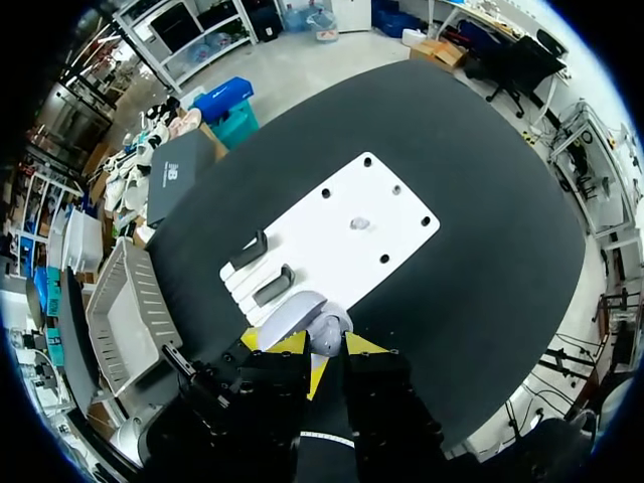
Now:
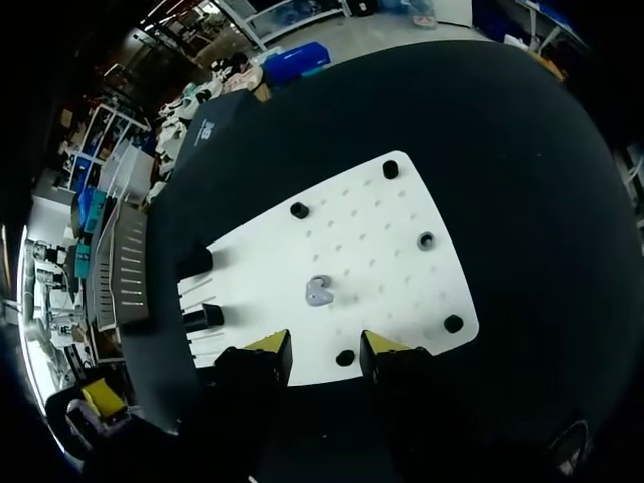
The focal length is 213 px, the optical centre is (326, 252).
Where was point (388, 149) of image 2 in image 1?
[361, 151]
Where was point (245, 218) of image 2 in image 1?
[281, 211]
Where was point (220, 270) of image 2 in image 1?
[273, 250]
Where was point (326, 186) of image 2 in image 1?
[335, 177]
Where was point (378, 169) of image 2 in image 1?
[361, 163]
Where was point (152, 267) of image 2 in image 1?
[176, 292]
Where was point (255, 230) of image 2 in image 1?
[296, 213]
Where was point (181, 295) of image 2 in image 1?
[232, 290]
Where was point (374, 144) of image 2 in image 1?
[351, 151]
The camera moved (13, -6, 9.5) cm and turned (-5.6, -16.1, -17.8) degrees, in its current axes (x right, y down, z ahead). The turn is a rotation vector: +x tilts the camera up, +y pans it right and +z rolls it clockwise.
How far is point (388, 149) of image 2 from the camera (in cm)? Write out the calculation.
Same point in image 1: (361, 151)
Lens distortion: too large to triangulate
Estimated depth ≈ 16.4 cm
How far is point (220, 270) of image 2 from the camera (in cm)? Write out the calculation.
Same point in image 1: (273, 250)
Lens distortion: too large to triangulate
Estimated depth ≈ 20.1 cm
